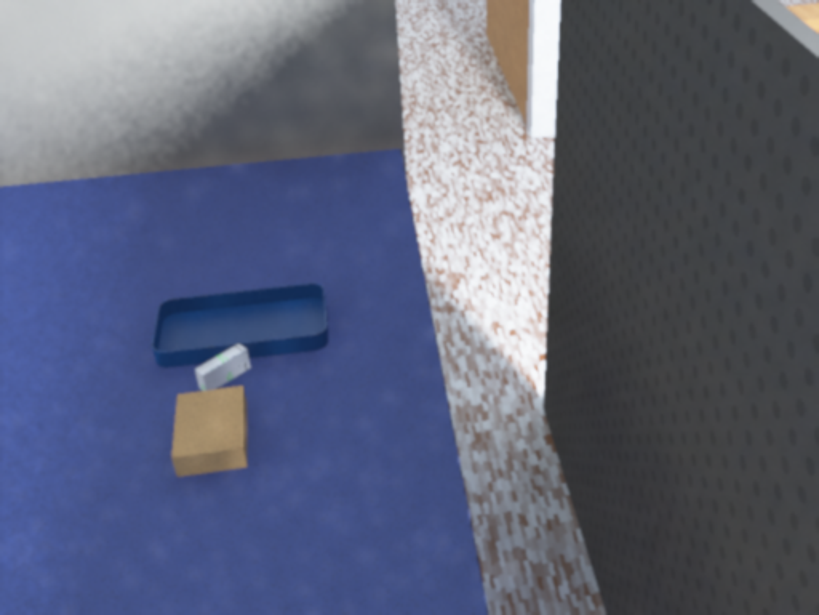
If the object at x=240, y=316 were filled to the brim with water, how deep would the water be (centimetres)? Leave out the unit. 2.3
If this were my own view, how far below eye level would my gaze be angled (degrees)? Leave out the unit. 37
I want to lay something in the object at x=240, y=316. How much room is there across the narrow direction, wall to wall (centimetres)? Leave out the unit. 10.9
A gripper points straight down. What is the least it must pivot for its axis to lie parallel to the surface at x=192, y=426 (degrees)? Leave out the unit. 90
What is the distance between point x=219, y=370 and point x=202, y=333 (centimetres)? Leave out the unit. 10.9
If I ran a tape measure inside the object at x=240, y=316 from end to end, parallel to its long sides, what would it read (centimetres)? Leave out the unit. 21.3
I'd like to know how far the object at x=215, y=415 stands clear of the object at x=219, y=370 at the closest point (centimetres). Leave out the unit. 2.7
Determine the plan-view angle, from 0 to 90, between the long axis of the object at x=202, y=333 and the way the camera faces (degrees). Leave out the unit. 86
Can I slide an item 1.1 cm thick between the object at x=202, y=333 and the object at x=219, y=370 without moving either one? no
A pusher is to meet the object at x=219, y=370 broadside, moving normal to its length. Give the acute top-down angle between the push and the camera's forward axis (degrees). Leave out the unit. 45
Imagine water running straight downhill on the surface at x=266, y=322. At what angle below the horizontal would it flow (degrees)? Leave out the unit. 0
